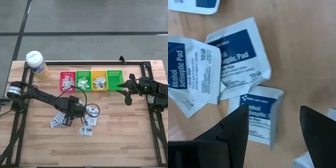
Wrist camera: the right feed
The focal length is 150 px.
Looking at this frame, how far are the fingertips from the sachet seen at (240,55)? Tell me briefly.
That's about 1.9 inches.
